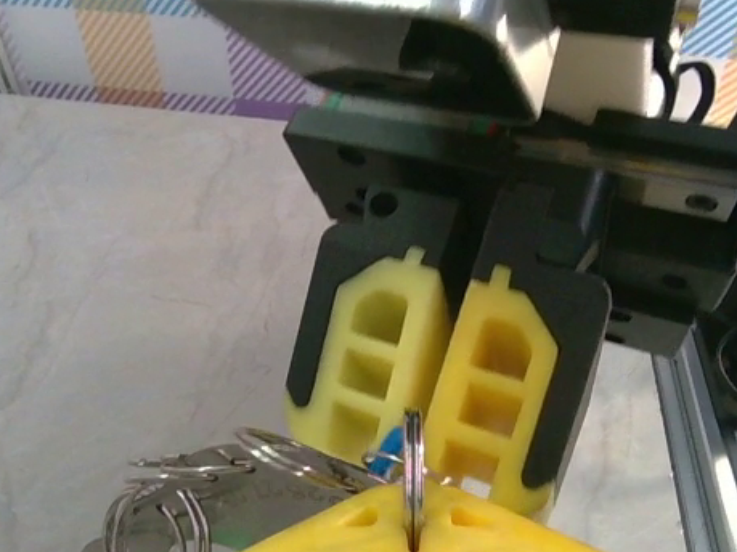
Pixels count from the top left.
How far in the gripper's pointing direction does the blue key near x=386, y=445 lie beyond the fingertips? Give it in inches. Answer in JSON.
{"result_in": 1.0}
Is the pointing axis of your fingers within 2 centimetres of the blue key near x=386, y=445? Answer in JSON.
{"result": true}
